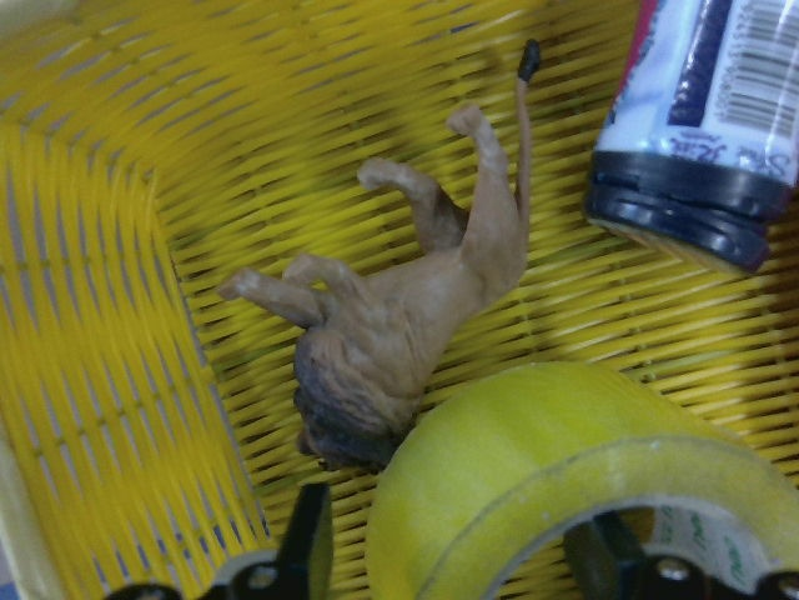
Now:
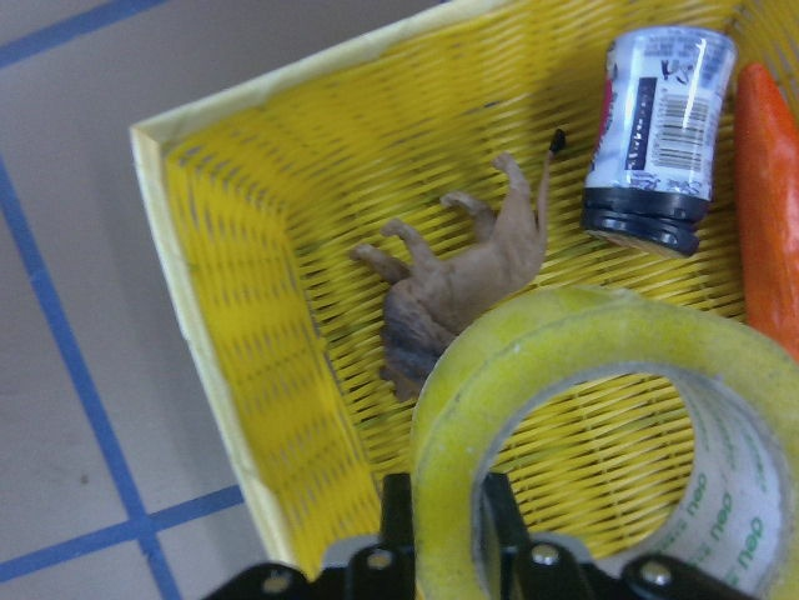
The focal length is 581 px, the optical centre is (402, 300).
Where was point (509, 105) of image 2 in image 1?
[490, 29]
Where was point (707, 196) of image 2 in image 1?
[792, 181]
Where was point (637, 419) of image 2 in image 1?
hidden
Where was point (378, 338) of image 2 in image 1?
[288, 371]
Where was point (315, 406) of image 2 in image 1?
[187, 469]
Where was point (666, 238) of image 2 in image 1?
[718, 242]
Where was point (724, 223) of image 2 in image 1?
out of view
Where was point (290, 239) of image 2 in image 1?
[162, 224]
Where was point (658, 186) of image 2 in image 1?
[721, 157]
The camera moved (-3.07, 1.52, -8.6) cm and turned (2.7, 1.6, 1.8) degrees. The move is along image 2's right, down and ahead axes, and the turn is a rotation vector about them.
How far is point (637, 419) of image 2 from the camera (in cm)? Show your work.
Match in image 1: hidden, so can't triangulate
Depth by eye ≈ 27.5 cm
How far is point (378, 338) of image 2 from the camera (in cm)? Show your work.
Match in image 1: (288, 371)
Lens distortion: small
With the camera's turn undone = (288, 371) rotated by (-2.7, -1.6, -1.8) degrees = (273, 403)
Parallax in x = 273 − 378 = -105 px
Pixels from centre = 273 − 402 = -129 px
Depth = (focal length × move right − pixels from centre × move ahead) ÷ parallax = (581 × (-3.07) − (-129) × (-8.6)) ÷ (-105) = (-1783.67 − 1109.4) ÷ (-105) = -2893.07 ÷ (-105) = 27.6 cm
